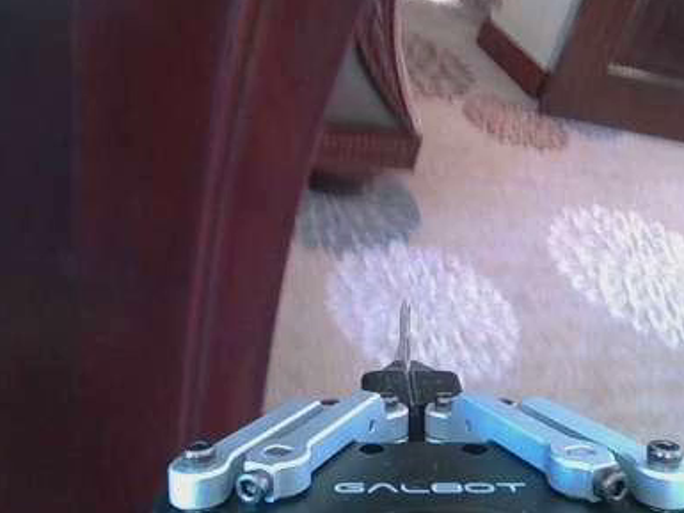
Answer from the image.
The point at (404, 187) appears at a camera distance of 4.6 feet.
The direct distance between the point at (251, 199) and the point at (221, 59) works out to 0.3 feet.
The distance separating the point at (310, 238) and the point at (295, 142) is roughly 2.6 feet.
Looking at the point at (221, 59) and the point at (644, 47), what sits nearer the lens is the point at (221, 59).
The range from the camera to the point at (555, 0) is 6.1 feet.
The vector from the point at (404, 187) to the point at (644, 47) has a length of 2.9 feet.
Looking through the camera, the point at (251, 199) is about 1.5 feet away.
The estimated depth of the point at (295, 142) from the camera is 1.4 feet.
